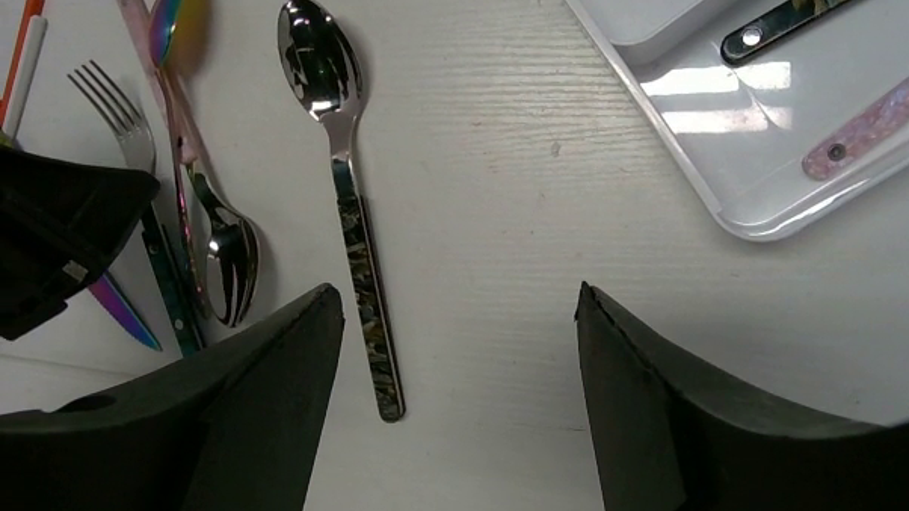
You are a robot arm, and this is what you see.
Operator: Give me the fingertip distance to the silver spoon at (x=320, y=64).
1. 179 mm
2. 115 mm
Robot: 1
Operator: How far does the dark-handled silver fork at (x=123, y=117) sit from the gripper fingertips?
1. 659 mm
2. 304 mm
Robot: 2
